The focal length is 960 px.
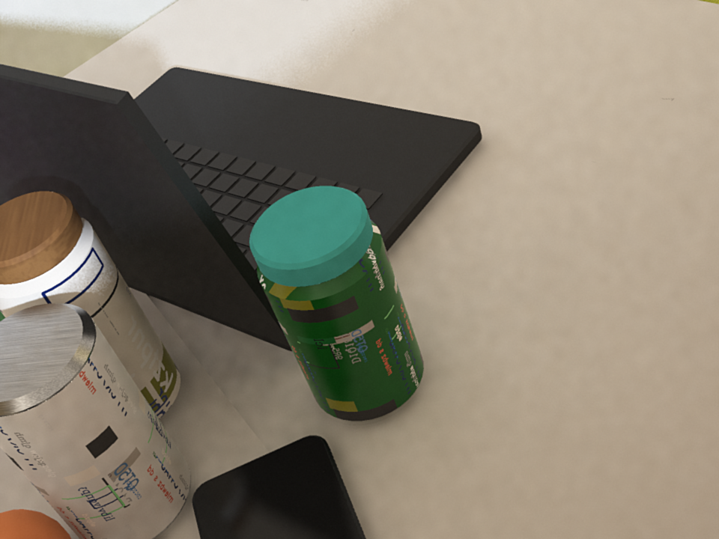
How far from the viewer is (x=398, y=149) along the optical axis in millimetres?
654

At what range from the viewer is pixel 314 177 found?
656mm

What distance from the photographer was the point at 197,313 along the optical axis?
1.973 ft

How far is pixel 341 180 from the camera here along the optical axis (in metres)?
0.65

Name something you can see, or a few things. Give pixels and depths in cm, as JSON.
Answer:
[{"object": "laptop", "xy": [228, 164], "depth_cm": 69.5}]

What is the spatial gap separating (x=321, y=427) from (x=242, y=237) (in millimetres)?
165

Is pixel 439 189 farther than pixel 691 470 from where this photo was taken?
Yes

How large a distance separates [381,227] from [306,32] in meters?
0.31

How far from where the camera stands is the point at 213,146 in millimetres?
720

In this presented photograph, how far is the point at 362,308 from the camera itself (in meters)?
0.45

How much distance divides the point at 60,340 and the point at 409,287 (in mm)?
220

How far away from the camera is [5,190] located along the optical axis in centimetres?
61.6

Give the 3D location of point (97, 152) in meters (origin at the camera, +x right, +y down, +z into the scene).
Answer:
(-0.127, -0.057, 0.468)

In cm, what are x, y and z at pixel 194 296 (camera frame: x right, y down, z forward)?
(-9.9, 1.6, 57.4)

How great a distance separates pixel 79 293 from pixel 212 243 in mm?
69

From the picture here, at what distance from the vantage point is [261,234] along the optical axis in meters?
0.46

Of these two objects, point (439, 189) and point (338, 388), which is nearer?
point (338, 388)
